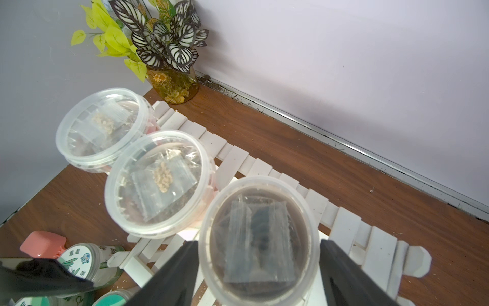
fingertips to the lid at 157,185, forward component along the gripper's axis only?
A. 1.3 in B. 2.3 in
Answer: A
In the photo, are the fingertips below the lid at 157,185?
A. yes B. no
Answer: A
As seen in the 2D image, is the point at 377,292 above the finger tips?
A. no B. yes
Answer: A
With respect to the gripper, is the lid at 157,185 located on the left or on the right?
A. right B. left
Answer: B
